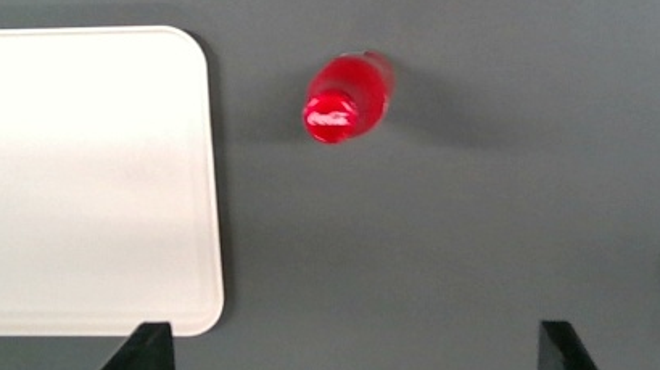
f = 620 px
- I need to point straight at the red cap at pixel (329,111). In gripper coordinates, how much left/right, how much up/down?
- 2.4 cm to the left; 3.3 cm up.
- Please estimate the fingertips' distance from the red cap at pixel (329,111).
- Around 19.8 cm.
